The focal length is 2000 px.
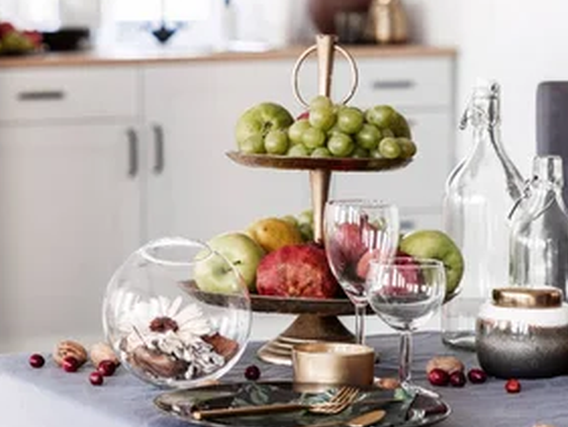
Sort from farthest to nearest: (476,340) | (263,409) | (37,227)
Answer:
(37,227), (476,340), (263,409)

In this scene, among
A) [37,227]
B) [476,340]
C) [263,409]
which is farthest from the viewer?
[37,227]

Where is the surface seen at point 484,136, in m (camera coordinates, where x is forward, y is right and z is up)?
(2.21, 0.22, 0.08)

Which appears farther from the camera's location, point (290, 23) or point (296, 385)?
point (290, 23)

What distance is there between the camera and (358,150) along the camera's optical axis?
216cm

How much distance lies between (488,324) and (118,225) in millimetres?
3794

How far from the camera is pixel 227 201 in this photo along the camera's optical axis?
590cm

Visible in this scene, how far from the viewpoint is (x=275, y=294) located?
2101 mm

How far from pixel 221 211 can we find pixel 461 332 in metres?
3.67

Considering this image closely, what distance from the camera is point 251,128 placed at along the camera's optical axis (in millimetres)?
2225

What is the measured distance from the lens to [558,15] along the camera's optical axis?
552cm

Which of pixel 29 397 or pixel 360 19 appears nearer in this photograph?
pixel 29 397

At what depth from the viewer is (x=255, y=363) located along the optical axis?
7.07ft

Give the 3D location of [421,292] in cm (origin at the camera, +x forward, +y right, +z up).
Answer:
(192, 13, -7)

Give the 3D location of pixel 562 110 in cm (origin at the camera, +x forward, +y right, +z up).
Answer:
(296, 41, 15)

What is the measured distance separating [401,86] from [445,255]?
3859 millimetres

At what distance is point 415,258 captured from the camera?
2036mm

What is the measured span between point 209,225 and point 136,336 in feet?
13.0

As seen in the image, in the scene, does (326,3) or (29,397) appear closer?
(29,397)

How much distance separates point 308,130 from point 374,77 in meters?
3.79

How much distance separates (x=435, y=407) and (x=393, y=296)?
0.49 ft

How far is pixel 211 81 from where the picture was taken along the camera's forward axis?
5.80 m

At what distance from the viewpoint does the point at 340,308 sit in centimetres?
208
